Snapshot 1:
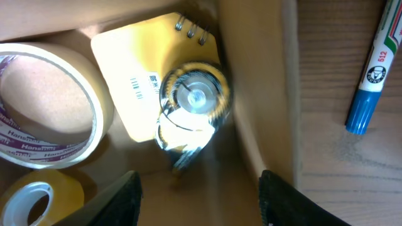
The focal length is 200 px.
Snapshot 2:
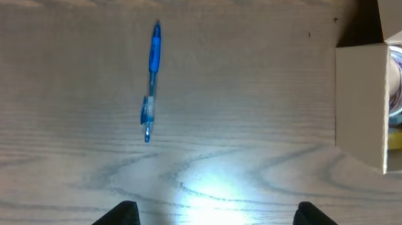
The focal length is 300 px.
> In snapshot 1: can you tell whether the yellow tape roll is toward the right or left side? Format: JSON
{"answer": "left"}
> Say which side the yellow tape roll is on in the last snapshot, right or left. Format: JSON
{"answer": "right"}
